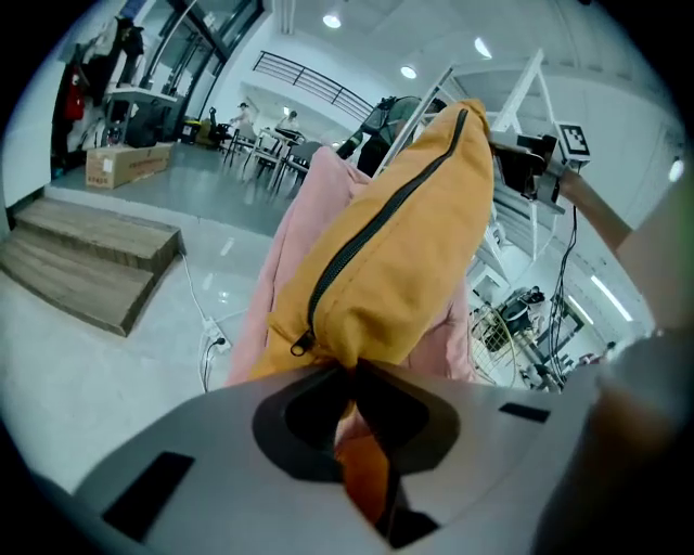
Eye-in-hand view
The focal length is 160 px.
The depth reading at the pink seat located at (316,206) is 26.5 cm.
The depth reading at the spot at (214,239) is 84.5 cm.
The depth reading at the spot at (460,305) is 48.5 cm.
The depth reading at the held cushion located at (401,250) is 10.7 cm.
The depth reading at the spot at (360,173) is 40.6 cm.
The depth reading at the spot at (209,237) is 82.9 cm.
